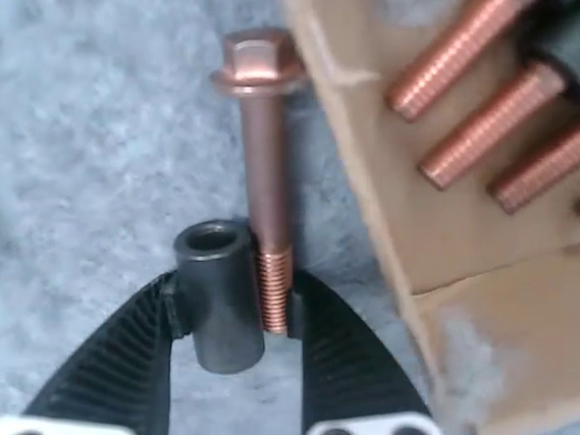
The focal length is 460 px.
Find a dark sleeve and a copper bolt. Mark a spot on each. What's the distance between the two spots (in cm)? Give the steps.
Dark sleeve: at (217, 295), depth ≈ 10.5 cm
Copper bolt: at (259, 158), depth ≈ 10.0 cm
Difference across the image ≈ 3.2 cm
Depth difference = 10.5 - 10.0 = 0.5 cm
Distance = √(difference across the image² + depth difference²) = √(3.2² + 0.5²) = 3.2 cm
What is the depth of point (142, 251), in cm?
11.7
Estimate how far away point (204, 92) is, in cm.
10.3
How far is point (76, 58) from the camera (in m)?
0.098
